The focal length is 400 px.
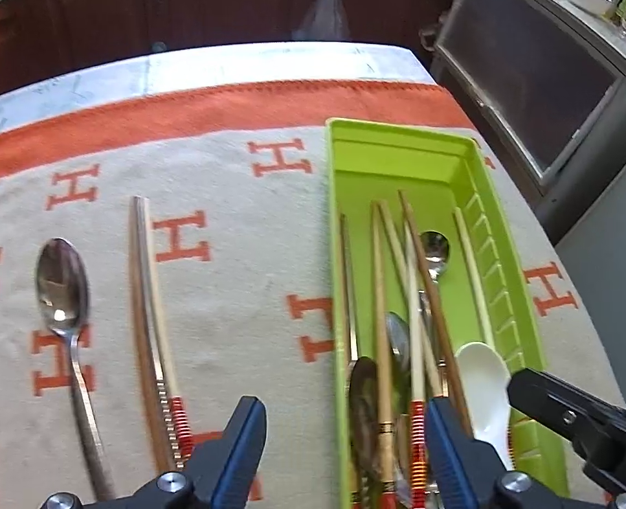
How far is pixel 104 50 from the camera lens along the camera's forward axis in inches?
32.55

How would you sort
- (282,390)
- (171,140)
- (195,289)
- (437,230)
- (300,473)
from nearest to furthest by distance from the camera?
(300,473) < (282,390) < (195,289) < (437,230) < (171,140)

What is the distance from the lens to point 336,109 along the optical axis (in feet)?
1.19

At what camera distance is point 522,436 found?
0.19 meters

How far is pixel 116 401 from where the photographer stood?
0.20 meters

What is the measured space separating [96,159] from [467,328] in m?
0.32

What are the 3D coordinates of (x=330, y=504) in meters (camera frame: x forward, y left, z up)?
(0.177, -0.007, -0.129)

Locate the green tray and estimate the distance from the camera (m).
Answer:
(388, 149), 0.296 m

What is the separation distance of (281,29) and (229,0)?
16.4cm

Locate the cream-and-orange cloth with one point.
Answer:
[1, 200]

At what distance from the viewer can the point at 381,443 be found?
0.18m

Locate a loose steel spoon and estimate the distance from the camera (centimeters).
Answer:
[61, 285], 21.6 centimeters

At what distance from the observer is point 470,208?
11.15 inches

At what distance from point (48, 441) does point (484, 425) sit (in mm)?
259

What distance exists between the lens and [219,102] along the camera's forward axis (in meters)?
0.35

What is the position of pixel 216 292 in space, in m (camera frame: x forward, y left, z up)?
(0.243, 0.060, -0.023)

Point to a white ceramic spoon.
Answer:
(482,377)

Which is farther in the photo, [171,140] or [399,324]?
[171,140]

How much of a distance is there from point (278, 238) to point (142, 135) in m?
0.17

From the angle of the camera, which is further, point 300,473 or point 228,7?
point 228,7

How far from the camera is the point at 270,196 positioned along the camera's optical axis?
0.29 meters
